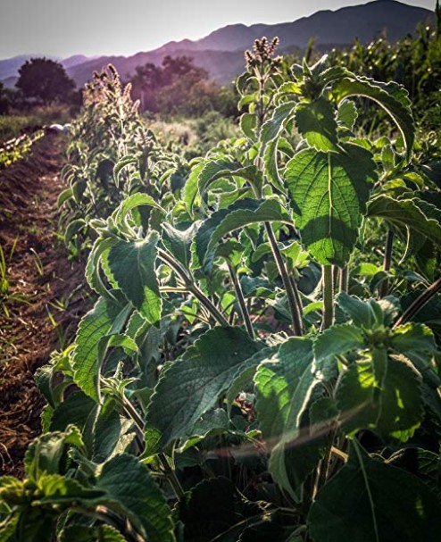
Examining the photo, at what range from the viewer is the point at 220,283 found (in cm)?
161

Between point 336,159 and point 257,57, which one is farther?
point 257,57

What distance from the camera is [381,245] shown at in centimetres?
337

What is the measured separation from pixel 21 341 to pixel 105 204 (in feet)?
5.03

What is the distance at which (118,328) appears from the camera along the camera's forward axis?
1.12m

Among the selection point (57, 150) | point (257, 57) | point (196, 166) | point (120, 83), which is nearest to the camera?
point (196, 166)

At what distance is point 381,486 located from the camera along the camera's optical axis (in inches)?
37.8

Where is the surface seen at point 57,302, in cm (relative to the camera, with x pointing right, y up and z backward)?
(-146, -28, -411)

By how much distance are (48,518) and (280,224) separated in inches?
40.4

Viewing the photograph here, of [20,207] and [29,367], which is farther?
[20,207]

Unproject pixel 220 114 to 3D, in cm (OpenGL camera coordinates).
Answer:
(2, 592, -1738)

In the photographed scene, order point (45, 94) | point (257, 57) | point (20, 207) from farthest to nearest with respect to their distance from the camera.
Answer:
point (45, 94), point (20, 207), point (257, 57)

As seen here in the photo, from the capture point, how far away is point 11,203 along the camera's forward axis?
8.05 metres

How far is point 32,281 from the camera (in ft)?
17.1

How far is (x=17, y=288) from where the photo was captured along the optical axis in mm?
5000

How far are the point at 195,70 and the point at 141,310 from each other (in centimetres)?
4291

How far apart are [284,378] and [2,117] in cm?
2604

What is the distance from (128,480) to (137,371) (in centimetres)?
126

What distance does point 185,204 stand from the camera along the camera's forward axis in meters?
1.53

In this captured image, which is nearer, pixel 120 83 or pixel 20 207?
pixel 120 83

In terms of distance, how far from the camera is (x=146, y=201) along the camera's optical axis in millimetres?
1245

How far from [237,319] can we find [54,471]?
1.36m

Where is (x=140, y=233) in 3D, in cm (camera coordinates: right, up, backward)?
(-24, 11, -137)
